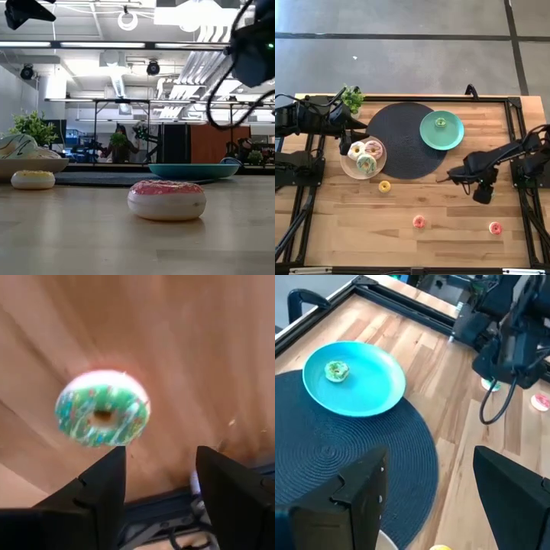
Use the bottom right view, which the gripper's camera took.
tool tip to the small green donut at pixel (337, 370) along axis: 16.3 inches
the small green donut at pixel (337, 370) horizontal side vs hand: left
